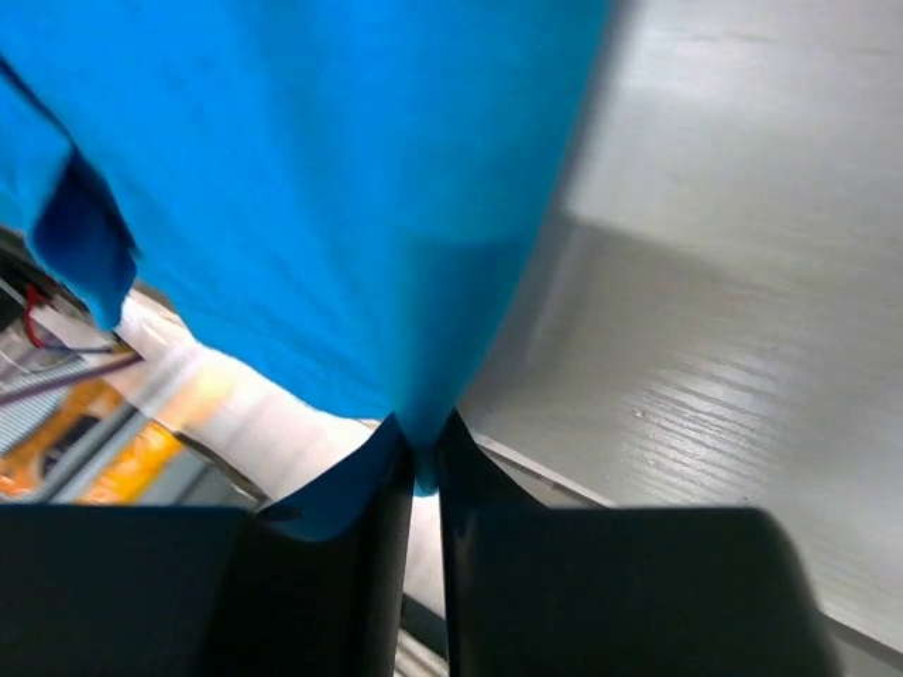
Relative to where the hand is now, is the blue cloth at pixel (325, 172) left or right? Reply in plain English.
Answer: To line up with the blue cloth, the gripper must shift left.
